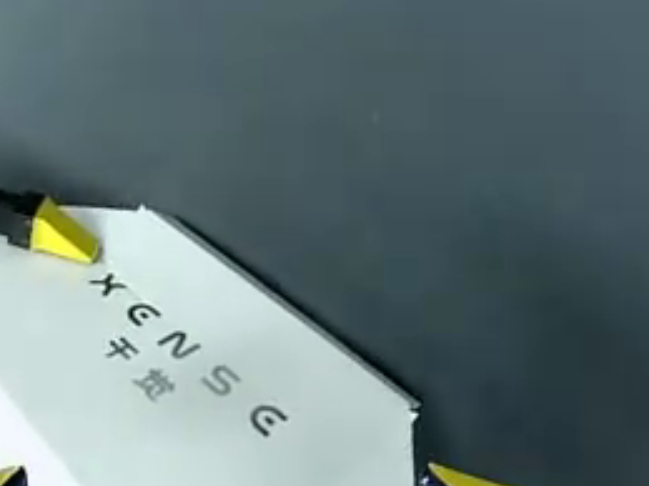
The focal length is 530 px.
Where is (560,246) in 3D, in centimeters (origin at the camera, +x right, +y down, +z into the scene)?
(12.7, 0.0, 26.5)

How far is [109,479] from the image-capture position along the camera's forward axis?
15.0 centimetres

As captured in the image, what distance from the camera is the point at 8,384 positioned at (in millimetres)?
168

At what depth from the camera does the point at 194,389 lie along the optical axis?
7.94 inches

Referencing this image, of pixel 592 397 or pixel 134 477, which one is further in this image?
pixel 592 397

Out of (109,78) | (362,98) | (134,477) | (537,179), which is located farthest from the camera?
(109,78)

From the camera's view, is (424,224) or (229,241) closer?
(424,224)

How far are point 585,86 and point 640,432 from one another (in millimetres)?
190

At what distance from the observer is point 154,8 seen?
0.383m

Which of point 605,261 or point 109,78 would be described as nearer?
point 605,261

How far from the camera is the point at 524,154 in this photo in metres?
0.278

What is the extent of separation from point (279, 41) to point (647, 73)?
0.783ft

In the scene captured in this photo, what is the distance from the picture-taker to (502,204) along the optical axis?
27.8cm

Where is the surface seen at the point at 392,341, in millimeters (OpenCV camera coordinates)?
(38, 53, 283)

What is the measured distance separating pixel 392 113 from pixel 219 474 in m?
0.222

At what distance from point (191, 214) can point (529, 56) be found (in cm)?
23.6

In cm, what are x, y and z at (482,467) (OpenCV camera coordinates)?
(8.8, 11.5, 25.5)

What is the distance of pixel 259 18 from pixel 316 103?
86 mm

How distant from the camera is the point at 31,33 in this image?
17.05 inches

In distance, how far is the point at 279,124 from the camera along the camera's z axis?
1.075ft

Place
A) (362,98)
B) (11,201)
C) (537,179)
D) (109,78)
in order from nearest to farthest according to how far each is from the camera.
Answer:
(11,201) → (537,179) → (362,98) → (109,78)

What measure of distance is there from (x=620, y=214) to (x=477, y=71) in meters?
0.115

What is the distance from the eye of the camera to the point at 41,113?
404 millimetres
